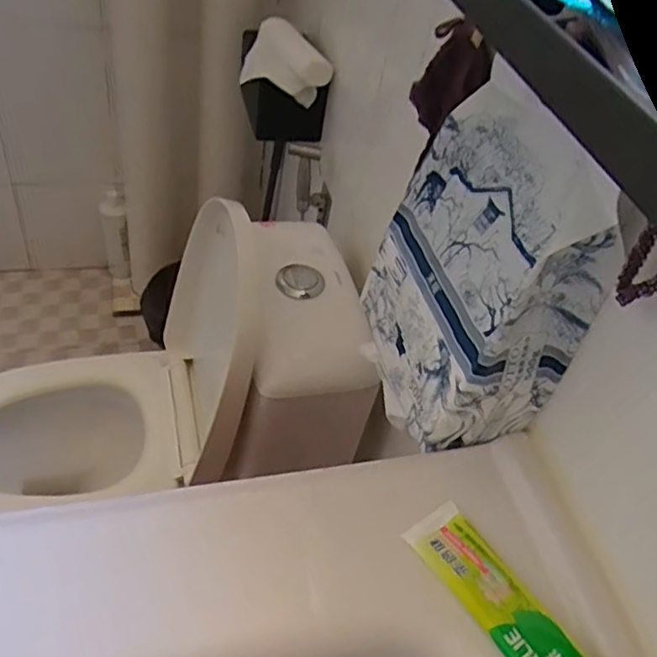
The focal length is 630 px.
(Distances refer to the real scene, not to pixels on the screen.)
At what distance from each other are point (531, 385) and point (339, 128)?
0.692 meters

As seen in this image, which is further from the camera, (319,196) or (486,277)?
(319,196)

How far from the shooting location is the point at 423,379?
1.873 ft

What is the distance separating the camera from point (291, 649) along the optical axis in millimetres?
482

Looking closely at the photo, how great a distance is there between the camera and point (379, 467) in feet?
1.829

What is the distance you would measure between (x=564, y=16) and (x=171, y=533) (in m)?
0.449

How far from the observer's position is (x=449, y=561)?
499 mm

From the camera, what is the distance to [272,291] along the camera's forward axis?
0.865 metres

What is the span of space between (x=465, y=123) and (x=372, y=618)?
417 millimetres

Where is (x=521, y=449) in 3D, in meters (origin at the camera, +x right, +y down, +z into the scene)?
(0.176, 0.111, 0.576)

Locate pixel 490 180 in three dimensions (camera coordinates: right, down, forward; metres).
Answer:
(0.134, -0.123, 0.525)

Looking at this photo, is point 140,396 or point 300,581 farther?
point 140,396

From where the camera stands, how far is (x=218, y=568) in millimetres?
494

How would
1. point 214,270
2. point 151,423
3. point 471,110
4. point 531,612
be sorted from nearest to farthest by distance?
1. point 531,612
2. point 471,110
3. point 214,270
4. point 151,423

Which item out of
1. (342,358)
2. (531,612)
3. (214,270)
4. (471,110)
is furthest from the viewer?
(214,270)

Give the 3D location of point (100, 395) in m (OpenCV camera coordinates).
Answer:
(-0.399, 0.117, 1.104)

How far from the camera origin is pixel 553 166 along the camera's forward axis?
18.51 inches

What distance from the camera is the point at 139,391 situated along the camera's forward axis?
1109 millimetres

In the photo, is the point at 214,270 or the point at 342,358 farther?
the point at 214,270

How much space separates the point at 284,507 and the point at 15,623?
209 mm

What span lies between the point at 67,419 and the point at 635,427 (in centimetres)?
89.3

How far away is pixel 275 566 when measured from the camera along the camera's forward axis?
50.4cm

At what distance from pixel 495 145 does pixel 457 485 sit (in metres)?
0.295
